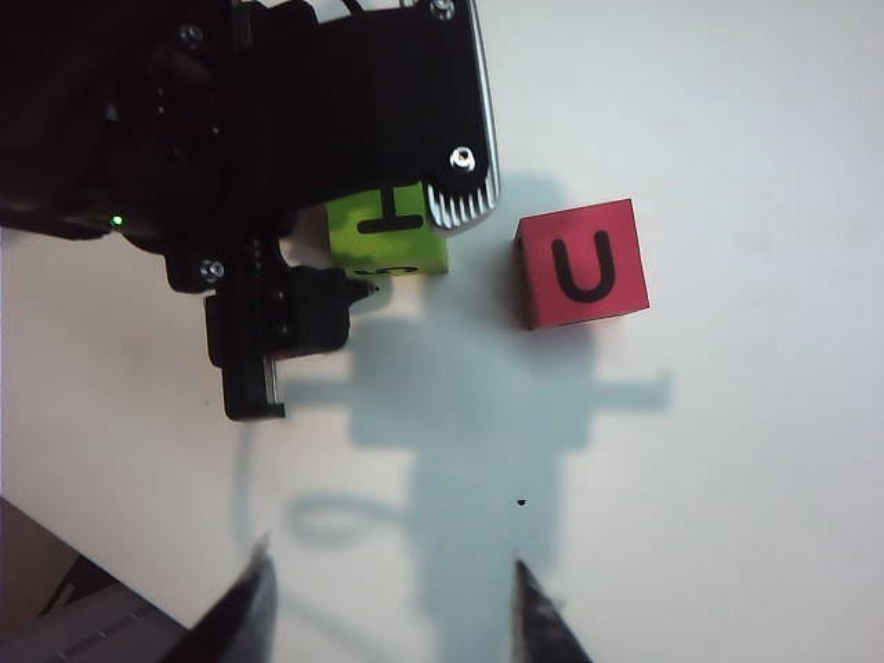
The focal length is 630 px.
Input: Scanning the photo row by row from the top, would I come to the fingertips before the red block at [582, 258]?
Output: No.
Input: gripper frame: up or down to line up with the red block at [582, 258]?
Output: Down.
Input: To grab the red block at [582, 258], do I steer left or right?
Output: Right.
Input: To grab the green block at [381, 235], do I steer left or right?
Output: Left.
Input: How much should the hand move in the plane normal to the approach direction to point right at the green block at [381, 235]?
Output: 1.1 in to the left and 1.3 in down.
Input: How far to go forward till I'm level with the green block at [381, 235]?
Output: About 8.2 in.
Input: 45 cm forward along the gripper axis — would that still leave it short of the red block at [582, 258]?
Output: No.
